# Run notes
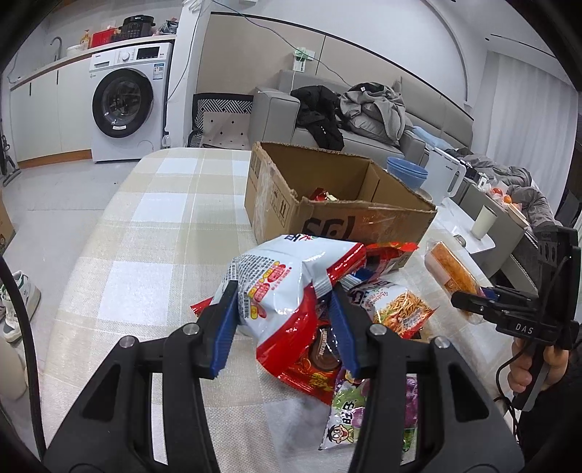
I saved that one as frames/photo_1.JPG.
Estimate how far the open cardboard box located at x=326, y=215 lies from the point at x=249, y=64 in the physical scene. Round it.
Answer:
about 240 cm
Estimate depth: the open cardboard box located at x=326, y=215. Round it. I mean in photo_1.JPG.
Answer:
about 22 cm
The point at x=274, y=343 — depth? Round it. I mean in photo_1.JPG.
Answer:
about 9 cm
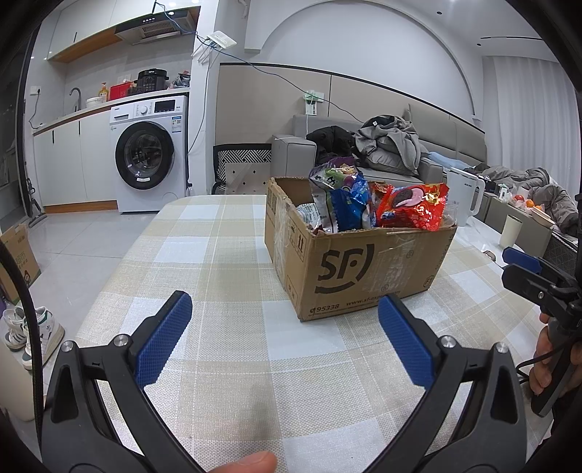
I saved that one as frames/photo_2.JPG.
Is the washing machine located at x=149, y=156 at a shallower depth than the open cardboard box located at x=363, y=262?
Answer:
no
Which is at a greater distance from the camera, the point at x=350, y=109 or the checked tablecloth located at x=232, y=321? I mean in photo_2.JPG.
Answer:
the point at x=350, y=109
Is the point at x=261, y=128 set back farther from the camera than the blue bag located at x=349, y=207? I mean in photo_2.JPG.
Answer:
yes
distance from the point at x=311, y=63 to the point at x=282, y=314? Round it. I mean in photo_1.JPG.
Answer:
about 265 cm
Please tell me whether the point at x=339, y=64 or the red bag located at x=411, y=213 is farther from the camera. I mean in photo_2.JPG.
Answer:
the point at x=339, y=64
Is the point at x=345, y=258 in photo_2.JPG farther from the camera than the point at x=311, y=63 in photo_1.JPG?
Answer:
no
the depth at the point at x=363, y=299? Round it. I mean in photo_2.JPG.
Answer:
about 27 cm
